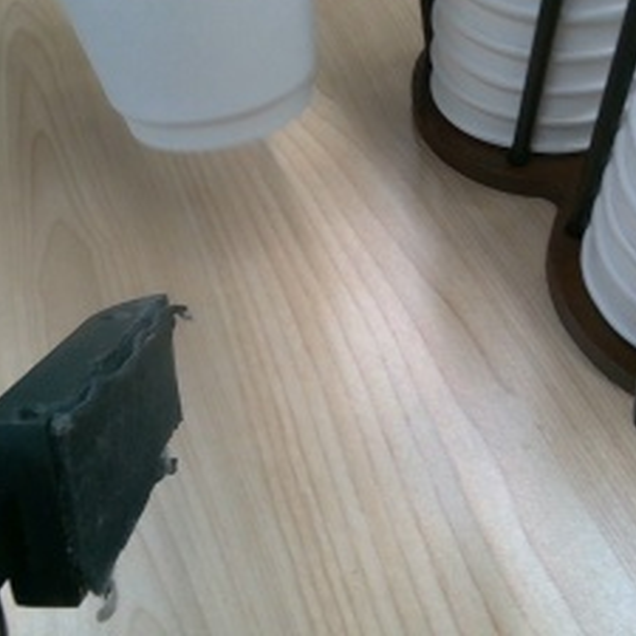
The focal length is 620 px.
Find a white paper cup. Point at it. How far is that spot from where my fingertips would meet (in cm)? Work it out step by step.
Where the fingertips would meet: pixel (406, 332), depth ≈ 11.2 cm
White paper cup: pixel (193, 26), depth ≈ 15.9 cm
Forward = object depth - fingertip depth = 15.9 - 11.2 = 4.7 cm
Right of the fingertips ≈ -5.1 cm
Down from the fingertips ≈ -7.6 cm
Total distance = √(forward² + right² + down²) = √(4.7² + (-5.1)² + (-7.6)²) = 10.3 cm
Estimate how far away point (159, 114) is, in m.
0.178
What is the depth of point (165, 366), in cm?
8.8
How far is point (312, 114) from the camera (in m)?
0.270
